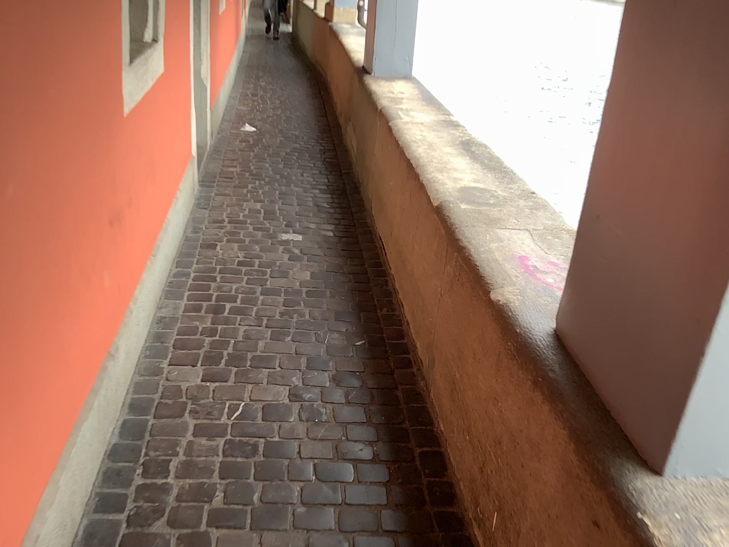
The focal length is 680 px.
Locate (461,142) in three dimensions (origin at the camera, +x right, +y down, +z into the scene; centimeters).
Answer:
(44, -60, 312)

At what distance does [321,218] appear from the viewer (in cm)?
387

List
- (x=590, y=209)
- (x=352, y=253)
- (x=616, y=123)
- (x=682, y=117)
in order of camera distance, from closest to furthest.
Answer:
(x=682, y=117) < (x=616, y=123) < (x=590, y=209) < (x=352, y=253)

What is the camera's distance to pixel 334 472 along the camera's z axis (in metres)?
1.91

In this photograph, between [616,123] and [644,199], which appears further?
[616,123]

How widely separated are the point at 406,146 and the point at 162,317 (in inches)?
51.0

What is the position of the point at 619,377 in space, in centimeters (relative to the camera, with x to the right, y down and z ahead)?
(46, 19, 122)

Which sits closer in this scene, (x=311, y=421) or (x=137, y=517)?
(x=137, y=517)

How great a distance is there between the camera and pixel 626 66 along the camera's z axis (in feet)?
4.03

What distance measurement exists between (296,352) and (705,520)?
5.46 ft

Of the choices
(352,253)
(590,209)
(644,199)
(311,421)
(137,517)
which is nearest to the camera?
(644,199)

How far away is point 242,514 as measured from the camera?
67.9 inches

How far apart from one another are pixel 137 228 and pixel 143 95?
49 centimetres

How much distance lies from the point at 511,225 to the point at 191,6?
2.17 m

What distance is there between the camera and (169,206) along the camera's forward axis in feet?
9.70

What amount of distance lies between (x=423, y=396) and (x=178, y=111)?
1.79 m

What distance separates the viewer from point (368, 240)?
11.8 feet

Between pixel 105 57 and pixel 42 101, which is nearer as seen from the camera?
pixel 42 101

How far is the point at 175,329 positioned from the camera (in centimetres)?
256

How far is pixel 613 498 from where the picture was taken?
1082 mm

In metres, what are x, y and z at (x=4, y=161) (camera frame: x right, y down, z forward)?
(-0.60, -0.19, 1.11)

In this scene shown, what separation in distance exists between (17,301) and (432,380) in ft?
4.54

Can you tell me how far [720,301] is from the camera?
0.99 metres
